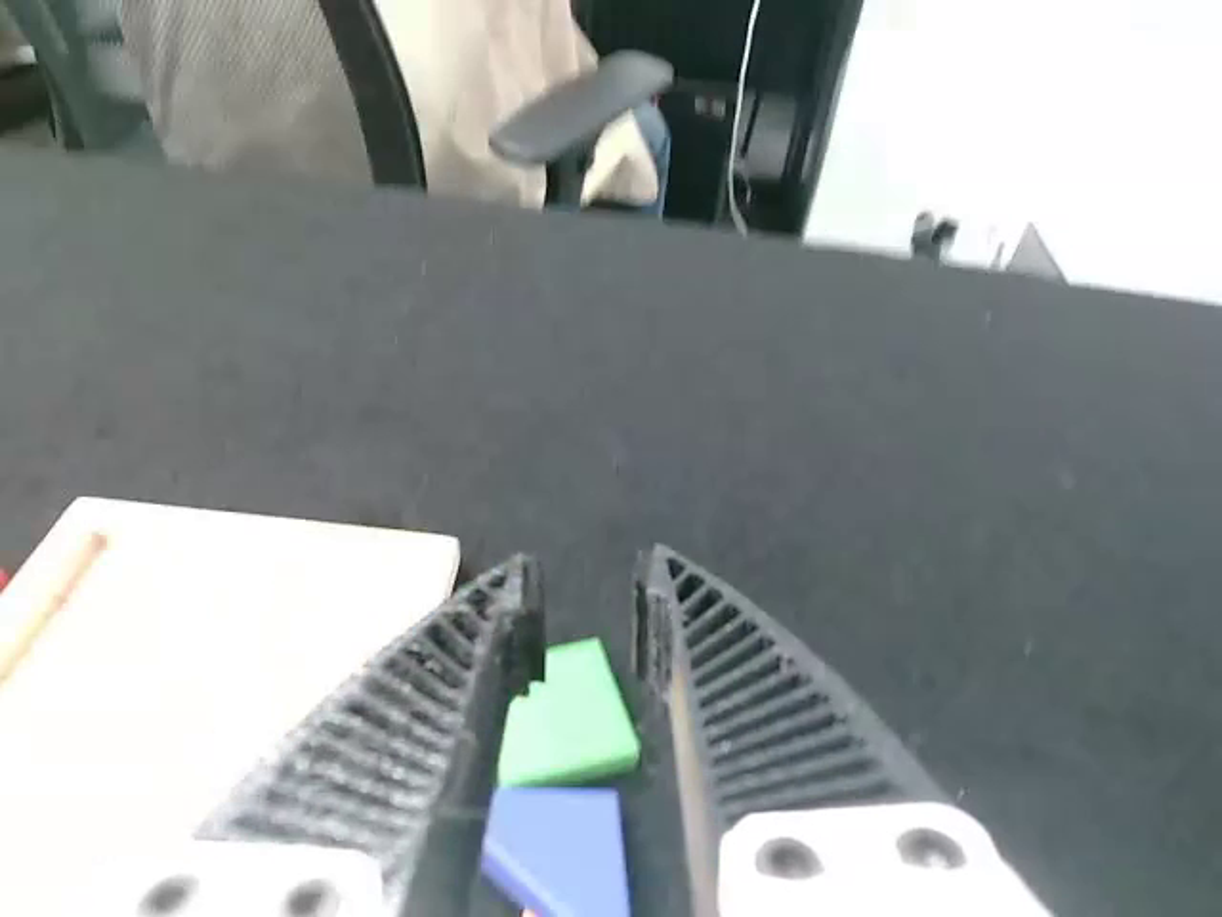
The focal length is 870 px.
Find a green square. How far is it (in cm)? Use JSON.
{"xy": [568, 717], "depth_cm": 21.7}
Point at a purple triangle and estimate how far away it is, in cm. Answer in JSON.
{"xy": [558, 851], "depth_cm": 19.0}
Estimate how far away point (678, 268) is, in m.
0.392
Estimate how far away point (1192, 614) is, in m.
0.266
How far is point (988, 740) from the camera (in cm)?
23.0
